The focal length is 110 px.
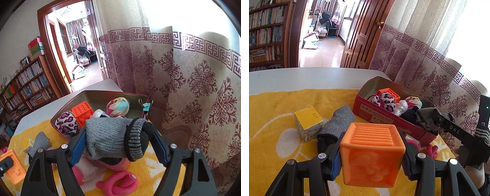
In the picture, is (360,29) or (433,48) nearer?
(433,48)

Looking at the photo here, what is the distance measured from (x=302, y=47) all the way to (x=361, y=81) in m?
3.004

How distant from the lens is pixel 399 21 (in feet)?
1.863

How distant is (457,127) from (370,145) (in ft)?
0.593

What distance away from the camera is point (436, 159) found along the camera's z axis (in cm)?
23.6

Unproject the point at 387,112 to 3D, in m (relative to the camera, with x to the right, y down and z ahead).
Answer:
(0.043, 0.033, 0.260)

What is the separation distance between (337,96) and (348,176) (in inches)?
11.11

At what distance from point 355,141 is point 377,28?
3.485ft

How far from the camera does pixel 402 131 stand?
0.266 m

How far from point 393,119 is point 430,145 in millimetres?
126

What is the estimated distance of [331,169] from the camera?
6.3 cm

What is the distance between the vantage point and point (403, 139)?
0.095m

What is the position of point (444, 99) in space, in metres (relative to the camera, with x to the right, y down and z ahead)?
(0.342, 0.001, 0.429)

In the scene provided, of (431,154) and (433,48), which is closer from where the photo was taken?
(431,154)

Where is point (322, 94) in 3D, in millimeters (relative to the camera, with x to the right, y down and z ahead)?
(-144, -12, 322)

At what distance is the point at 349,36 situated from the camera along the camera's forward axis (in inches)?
56.54

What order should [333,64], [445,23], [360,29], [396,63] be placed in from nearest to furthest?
[445,23], [396,63], [360,29], [333,64]

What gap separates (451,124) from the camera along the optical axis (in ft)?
0.554

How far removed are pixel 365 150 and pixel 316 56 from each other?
2.704 metres

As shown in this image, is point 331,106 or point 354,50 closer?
point 331,106

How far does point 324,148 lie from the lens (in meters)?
0.166

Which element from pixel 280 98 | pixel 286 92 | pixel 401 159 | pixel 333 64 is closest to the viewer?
pixel 401 159

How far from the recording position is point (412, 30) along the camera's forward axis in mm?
436
